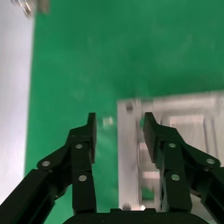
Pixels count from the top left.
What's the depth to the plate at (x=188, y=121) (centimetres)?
23.4 cm
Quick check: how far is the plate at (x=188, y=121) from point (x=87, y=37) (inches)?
7.3 in
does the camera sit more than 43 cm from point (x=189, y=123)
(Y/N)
N
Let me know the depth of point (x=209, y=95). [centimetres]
23.6 cm
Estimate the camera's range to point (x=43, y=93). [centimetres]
29.9 cm
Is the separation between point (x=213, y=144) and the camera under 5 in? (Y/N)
N
